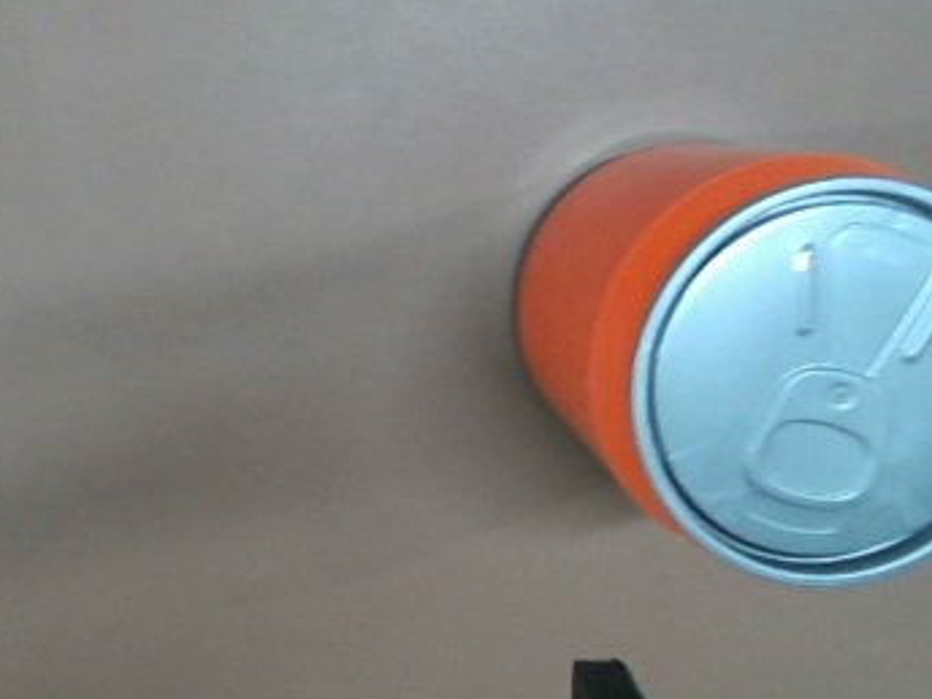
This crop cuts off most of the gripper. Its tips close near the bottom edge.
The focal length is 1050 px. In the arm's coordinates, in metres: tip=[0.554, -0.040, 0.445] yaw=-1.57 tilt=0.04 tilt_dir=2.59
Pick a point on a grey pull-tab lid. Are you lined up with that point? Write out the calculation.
Grey pull-tab lid: pixel (849, 383)
Spot straight below the gripper: (324, 283)
Gap right in the picture ≈ 0.212 m
Gap up in the picture ≈ -0.016 m
Picture right, in the arm's axes = (cos(yaw), sin(yaw)) = (cos(-1.57), sin(-1.57)) = (0.001, -1.000)
Picture up, in the arm's axes = (-sin(yaw), cos(yaw)) = (1.000, 0.001)
Move = gap right · picture right + gap up · picture up = 0.212 · (0.001, -1.000) + (-0.016) · (1.000, 0.001) = (-0.016, -0.212) m
Goal = tip + move = (0.554, -0.040) + (-0.016, -0.212) = (0.538, -0.252) m
Length of the move = √((-0.016)² + (-0.212)²) = 0.213 m
Lined up (within 0.02 m)? 0.213 ≥ 0.02, so no
